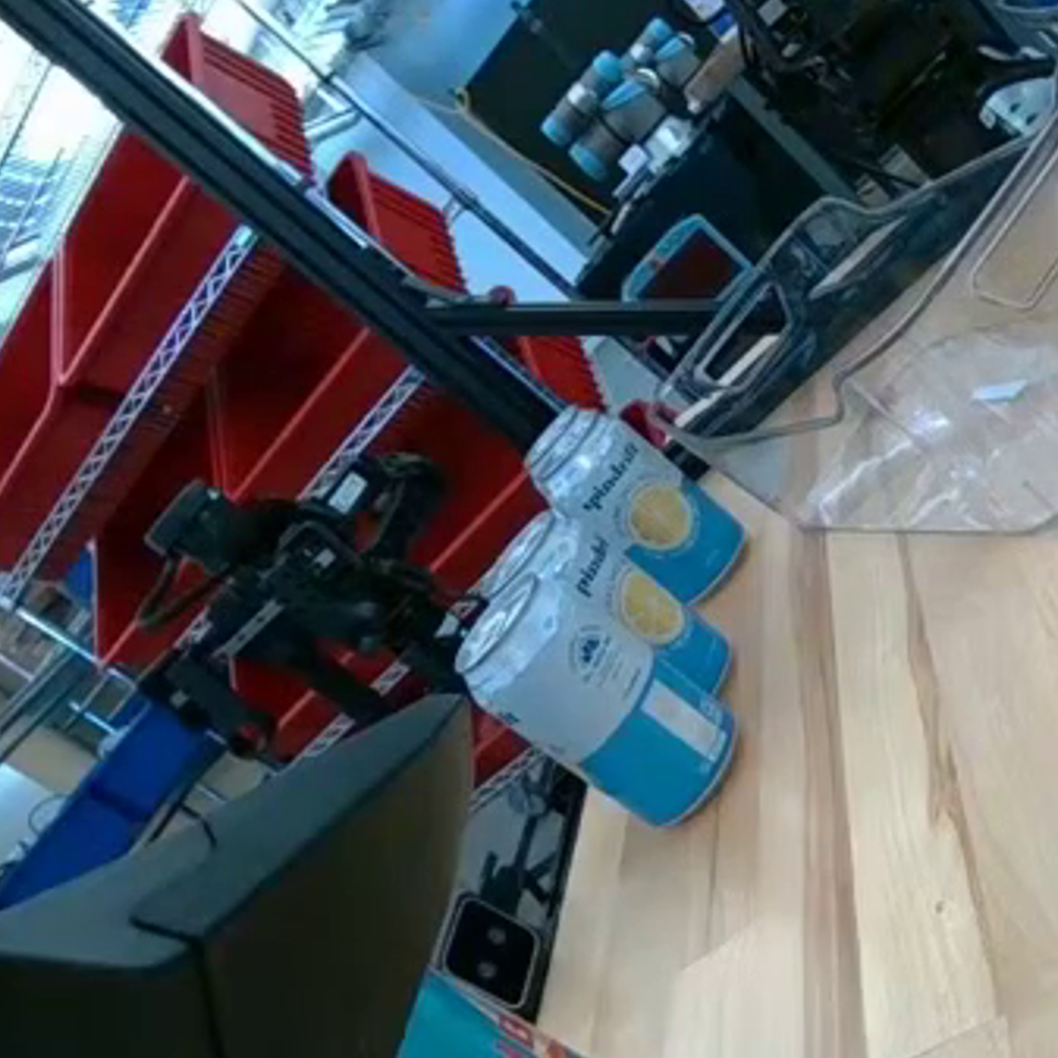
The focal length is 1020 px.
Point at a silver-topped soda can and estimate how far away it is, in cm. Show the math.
Pixel: (572, 679)
Edges: (484, 616), (716, 783)
Span in pixels = √((716 - 484)² + (783 - 616)²) = 286 px
True span ≈ 12.6 cm
Distance from the camera = focal length · true span / span in pixels = 1020 · 12.6 / 286 = 44.9 cm
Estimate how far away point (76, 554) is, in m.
1.890
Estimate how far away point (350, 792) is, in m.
0.079
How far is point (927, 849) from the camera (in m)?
0.326
